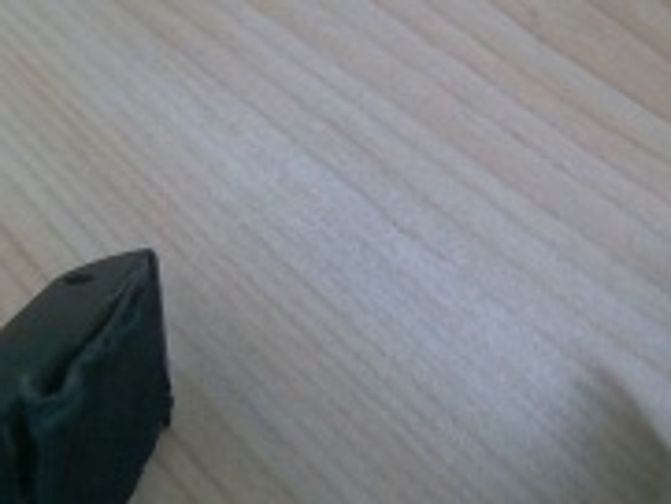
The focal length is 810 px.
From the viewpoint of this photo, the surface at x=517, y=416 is 11.3 cm away.
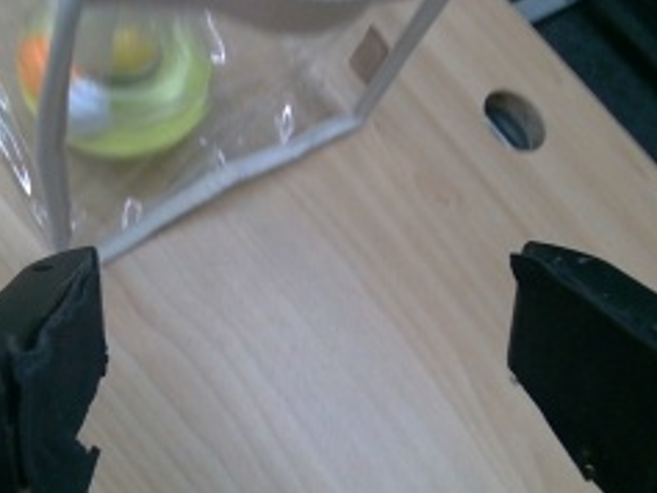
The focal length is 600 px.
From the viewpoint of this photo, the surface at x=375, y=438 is 29.6 cm away.
